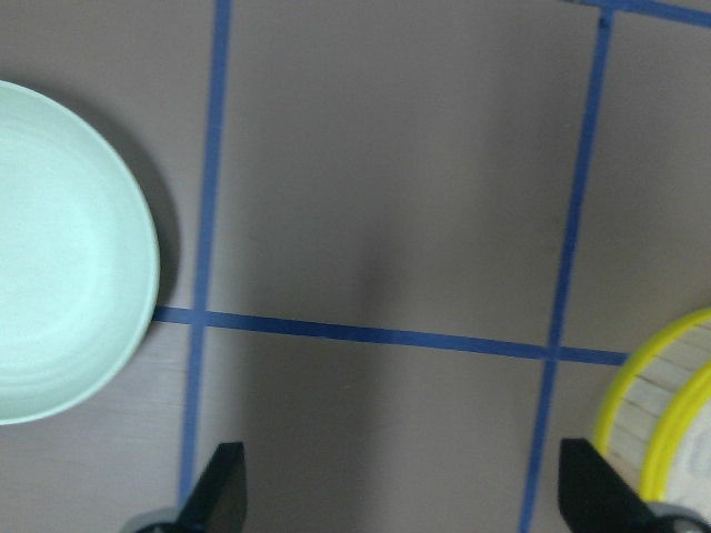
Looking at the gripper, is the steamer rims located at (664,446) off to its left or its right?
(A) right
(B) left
(A)

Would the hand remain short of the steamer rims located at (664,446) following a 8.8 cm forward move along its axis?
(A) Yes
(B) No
(A)

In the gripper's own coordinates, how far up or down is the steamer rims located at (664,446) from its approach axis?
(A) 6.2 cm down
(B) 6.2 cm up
(A)

